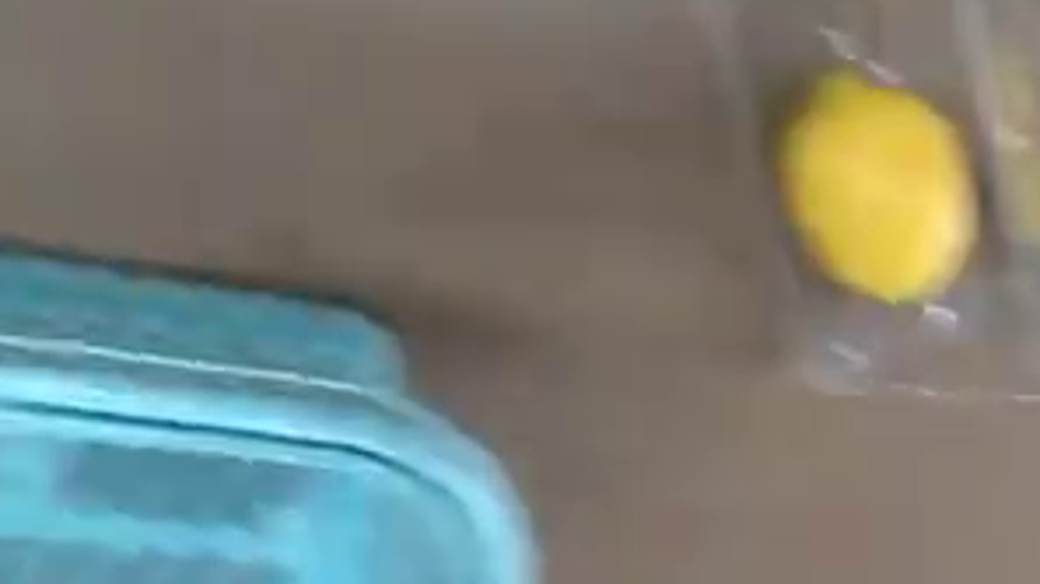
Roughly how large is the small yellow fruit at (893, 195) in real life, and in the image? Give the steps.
Actual size: about 7.9 cm
Opposite edges: (780, 154), (980, 228)
Size in pixels = sqrt((980 - 780)^2 + (228 - 154)^2) = 213 px
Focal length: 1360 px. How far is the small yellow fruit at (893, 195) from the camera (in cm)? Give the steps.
Depth = focal length * actual size / size in pixels = 1360 * 7.9 / 213 = 50.4 cm
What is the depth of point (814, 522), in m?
0.59
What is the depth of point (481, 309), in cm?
52.4
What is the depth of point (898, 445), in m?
0.58
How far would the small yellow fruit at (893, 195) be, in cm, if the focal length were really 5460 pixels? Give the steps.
Depth = focal length * actual size / size in pixels = 5460 * 7.9 / 213 = 202.5 cm
